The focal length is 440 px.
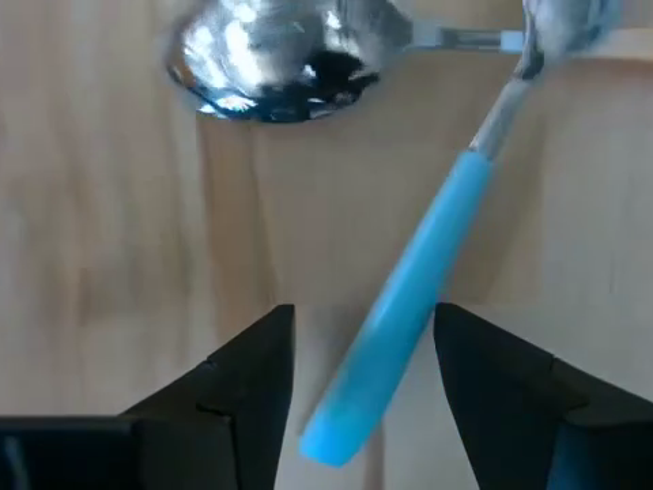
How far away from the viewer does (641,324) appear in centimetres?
13.3

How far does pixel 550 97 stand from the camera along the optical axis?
11.8 centimetres

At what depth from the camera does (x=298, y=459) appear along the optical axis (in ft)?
0.41

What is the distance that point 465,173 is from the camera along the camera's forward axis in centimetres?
11.0

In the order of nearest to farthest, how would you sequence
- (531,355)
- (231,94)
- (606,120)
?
(531,355)
(231,94)
(606,120)

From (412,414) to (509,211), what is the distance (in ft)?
0.21

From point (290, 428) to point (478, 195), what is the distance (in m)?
0.08

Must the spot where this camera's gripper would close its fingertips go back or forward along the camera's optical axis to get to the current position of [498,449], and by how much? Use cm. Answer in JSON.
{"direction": "back", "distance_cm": 3.4}

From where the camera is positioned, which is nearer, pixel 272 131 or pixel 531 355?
pixel 531 355

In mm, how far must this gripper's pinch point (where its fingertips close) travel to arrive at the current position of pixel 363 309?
11

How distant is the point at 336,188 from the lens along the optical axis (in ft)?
0.38

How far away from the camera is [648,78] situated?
12.1 centimetres

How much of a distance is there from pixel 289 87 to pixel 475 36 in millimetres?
49

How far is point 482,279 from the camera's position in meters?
0.12

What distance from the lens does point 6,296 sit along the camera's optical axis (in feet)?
0.35

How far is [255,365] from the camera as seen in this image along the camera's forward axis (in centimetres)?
7.1

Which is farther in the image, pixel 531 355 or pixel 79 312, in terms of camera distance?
pixel 79 312

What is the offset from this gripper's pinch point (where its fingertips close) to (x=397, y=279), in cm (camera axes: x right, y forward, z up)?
(0.7, 0.4, 1.1)

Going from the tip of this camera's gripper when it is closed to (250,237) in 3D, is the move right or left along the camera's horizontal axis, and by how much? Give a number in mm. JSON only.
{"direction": "left", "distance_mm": 30}

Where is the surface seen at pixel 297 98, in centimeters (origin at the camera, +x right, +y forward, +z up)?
(-0.7, 10.1, 3.3)

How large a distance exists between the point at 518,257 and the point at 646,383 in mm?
62

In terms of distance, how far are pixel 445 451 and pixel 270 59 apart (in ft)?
0.39

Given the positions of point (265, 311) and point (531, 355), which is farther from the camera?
point (265, 311)

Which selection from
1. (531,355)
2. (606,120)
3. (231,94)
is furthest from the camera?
(606,120)

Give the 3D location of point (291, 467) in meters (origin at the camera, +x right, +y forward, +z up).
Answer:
(-0.010, 0.124, -0.063)

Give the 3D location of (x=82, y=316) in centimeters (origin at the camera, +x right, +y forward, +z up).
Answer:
(-6.1, 11.1, -1.8)

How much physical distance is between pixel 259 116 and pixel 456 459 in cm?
11.3
